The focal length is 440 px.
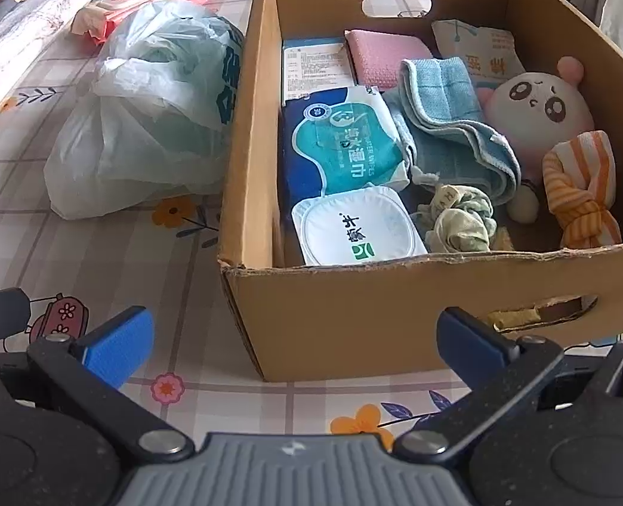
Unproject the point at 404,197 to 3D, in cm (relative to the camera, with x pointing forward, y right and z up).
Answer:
(30.6, 6.5, 3.8)

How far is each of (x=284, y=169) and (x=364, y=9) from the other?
262 mm

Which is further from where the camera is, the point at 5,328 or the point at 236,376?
the point at 236,376

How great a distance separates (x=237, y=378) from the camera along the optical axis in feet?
0.867

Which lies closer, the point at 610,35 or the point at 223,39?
the point at 223,39

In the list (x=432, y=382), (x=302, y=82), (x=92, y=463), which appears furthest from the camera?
(x=302, y=82)

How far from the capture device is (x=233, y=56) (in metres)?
0.300

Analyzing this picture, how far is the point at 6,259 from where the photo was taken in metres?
0.326

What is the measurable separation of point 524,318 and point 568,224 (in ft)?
0.313

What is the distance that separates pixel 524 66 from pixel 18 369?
50.0cm

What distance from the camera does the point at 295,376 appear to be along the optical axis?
25.4 centimetres

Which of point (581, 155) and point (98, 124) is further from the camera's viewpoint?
point (98, 124)

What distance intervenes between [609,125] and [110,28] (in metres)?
0.597

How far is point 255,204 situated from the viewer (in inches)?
8.12

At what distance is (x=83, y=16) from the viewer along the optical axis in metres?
0.537

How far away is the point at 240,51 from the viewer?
0.310 m

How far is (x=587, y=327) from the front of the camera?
9.01 inches

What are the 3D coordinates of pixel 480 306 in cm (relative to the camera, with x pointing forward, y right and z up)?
(19.3, 7.7, -2.5)

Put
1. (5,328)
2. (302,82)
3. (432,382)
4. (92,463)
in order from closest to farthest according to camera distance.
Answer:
(92,463)
(5,328)
(432,382)
(302,82)

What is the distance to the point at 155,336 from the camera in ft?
0.931

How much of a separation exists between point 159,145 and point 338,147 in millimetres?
125

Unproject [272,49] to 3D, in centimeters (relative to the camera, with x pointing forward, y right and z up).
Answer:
(35.5, -3.3, 17.5)

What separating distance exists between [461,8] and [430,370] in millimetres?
401
